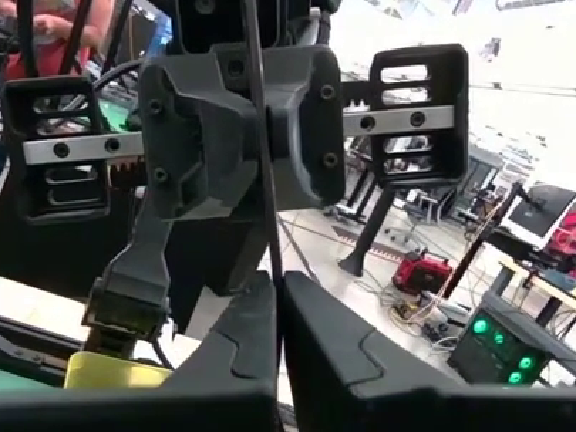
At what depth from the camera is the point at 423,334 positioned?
3.754 meters

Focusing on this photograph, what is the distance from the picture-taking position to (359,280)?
430.4 centimetres

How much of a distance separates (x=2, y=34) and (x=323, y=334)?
207.0cm

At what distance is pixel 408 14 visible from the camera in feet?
17.375

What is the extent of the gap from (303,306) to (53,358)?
0.529 m

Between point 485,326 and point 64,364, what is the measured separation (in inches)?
132.69

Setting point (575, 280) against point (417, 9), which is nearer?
point (575, 280)

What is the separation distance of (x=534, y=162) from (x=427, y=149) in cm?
520.7

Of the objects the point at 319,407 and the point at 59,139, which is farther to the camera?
the point at 59,139

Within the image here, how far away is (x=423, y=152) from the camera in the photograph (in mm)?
207

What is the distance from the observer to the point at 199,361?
2.53 inches

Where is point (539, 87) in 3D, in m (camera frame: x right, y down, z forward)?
(2.435, -1.258, 4.875)

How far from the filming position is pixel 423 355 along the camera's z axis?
342.6cm

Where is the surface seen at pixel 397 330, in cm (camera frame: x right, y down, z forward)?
(81.6, 87.1, 363.6)

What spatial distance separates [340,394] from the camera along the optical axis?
0.206 feet

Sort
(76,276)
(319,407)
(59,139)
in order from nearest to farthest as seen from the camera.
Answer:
1. (319,407)
2. (59,139)
3. (76,276)

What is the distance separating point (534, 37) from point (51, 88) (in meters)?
5.662

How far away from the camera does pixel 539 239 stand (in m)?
3.762

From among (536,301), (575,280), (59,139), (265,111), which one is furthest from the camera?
(536,301)

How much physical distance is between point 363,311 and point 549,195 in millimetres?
1709

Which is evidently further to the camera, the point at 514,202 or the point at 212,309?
the point at 514,202

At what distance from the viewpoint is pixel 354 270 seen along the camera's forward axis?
446.7 centimetres

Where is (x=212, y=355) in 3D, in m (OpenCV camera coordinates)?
(-0.011, 0.020, 0.066)
